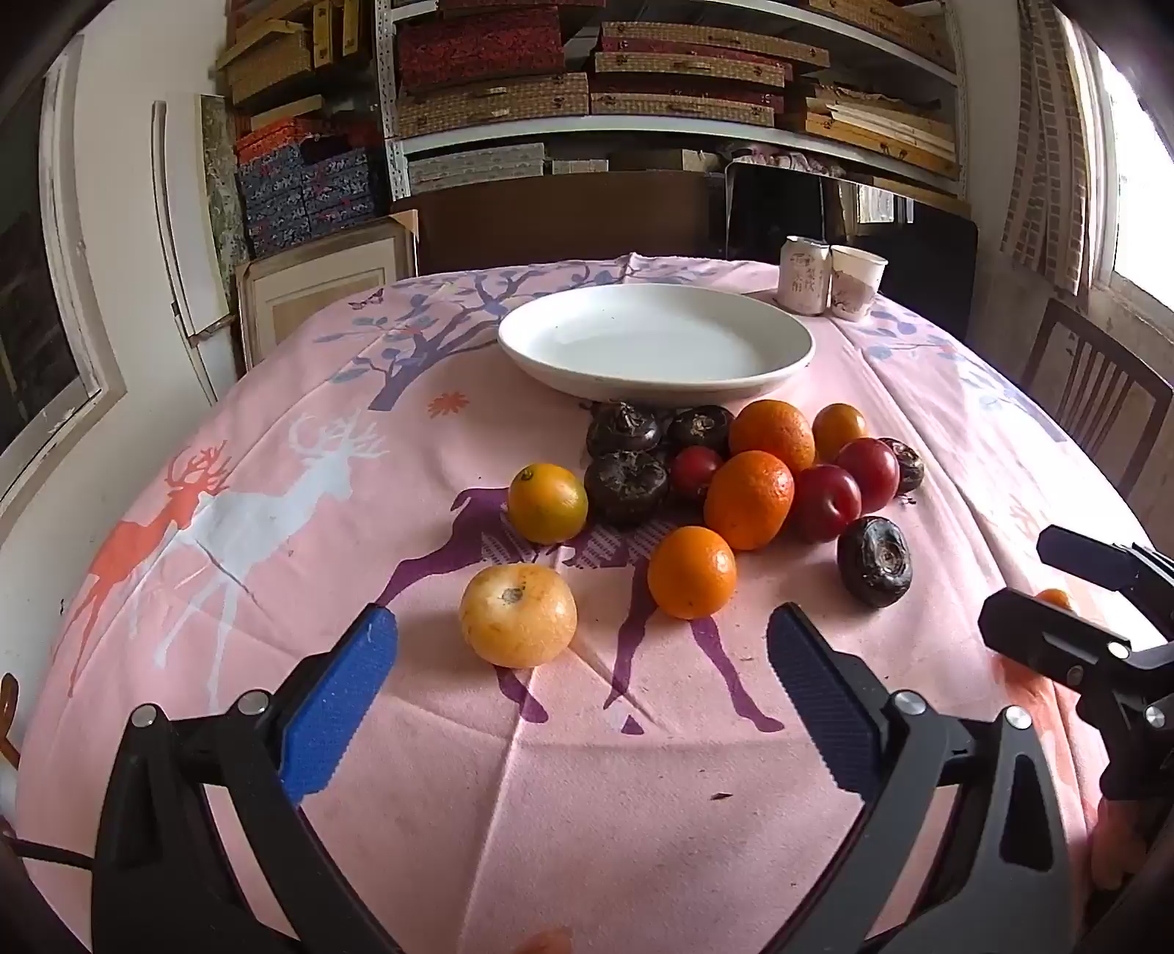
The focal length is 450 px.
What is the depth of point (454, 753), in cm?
13.6
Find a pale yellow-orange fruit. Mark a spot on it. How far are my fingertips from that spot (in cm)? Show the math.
Where the fingertips would meet: pixel (580, 600), depth ≈ 13.1 cm
Pale yellow-orange fruit: pixel (519, 617), depth ≈ 14.9 cm
Ahead = object depth - fingertip depth = 14.9 - 13.1 = 1.8 cm
Right of the fingertips ≈ -2.1 cm
Down from the fingertips ≈ 1.1 cm
Straight-line distance = √(ahead² + right² + down²) = √(1.8² + (-2.1)² + 1.1²) = 3.0 cm
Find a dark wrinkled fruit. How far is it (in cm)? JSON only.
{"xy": [874, 561], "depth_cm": 16.5}
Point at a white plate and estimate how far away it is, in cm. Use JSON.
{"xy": [666, 346], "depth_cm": 37.7}
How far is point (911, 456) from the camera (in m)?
0.22
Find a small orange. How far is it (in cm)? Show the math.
Location: (690, 564)
Edges: (691, 526), (691, 618)
Apparent size = 618 - 526 = 92 px
Physical size ≈ 3.6 cm
Depth = focal length × physical size / apparent size = 450 × 3.6 / 92 = 17.6 cm
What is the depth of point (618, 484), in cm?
21.7
